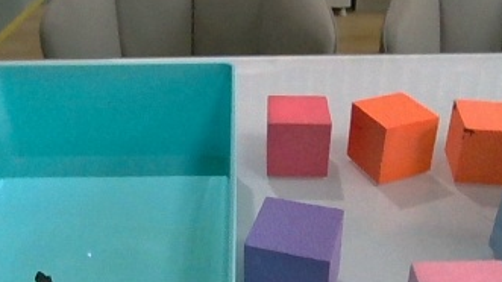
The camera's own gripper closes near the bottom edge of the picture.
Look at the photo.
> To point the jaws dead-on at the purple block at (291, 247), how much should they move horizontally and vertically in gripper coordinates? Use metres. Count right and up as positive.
[+0.030, -0.187]
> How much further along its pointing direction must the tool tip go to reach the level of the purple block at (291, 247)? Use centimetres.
23.4
